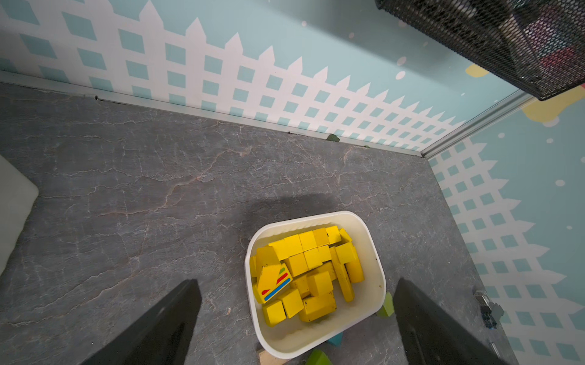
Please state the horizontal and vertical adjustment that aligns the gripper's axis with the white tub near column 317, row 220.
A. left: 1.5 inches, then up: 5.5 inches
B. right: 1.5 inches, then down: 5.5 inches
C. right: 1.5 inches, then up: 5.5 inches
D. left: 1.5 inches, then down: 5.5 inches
B
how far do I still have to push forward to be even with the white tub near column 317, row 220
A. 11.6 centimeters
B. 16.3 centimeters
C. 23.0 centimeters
C
